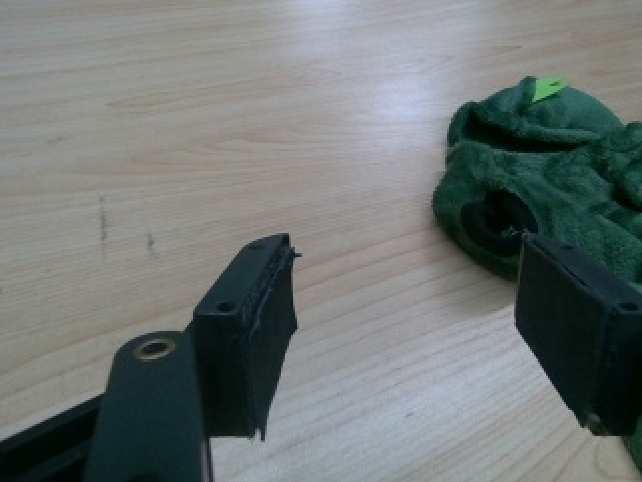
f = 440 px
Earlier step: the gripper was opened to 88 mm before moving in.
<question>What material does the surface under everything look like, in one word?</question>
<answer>Wood</answer>
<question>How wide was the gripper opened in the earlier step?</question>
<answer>88 mm</answer>
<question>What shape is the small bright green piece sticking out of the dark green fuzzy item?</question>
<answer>Roughly triangular</answer>
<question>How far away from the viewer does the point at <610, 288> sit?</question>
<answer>71 mm</answer>
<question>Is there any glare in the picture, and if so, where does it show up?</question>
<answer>Yes, soft glare near the top</answer>
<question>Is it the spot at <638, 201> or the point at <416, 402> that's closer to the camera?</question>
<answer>The point at <416, 402></answer>
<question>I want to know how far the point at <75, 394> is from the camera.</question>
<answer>179 mm</answer>
